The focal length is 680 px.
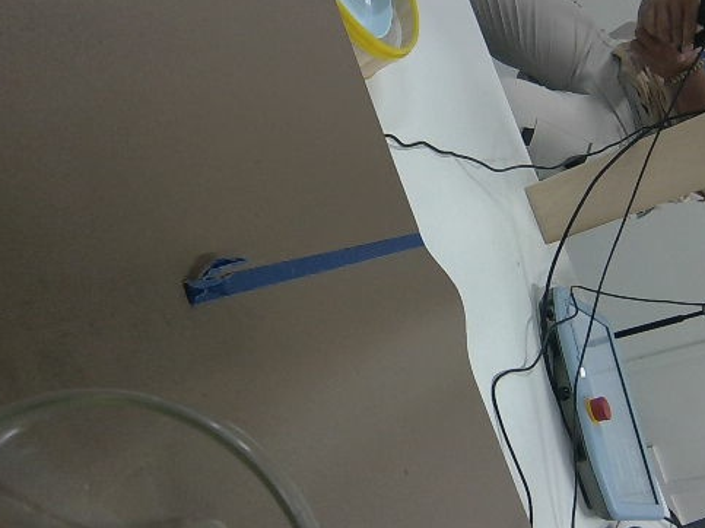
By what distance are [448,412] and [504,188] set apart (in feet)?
1.937

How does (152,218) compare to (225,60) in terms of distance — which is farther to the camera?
(225,60)

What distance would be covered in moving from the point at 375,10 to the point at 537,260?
440 millimetres

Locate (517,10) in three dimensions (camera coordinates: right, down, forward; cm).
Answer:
(32.8, -50.4, 134.2)

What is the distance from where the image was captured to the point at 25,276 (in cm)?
22.6

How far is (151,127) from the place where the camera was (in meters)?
0.295

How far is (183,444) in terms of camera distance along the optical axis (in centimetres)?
25.5

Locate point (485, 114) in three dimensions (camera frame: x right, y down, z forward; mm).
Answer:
(194, -219, 989)

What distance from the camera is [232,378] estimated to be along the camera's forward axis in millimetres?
285

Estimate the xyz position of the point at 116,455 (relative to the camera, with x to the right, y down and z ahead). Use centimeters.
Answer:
(-8.0, 6.5, 23.1)

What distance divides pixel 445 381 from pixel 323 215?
13.3cm

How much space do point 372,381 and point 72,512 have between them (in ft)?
0.593

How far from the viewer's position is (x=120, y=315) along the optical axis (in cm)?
25.1

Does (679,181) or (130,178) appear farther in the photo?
(679,181)

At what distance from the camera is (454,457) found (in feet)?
1.326

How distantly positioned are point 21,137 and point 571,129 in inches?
44.04

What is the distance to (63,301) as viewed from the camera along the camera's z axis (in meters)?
0.235

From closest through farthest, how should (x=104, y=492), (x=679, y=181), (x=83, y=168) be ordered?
1. (x=104, y=492)
2. (x=83, y=168)
3. (x=679, y=181)

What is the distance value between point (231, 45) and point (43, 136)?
0.468ft

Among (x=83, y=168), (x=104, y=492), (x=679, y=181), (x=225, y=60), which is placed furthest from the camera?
(x=679, y=181)

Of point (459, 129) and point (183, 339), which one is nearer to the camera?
point (183, 339)

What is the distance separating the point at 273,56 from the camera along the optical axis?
395mm

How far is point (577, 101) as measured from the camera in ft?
4.082
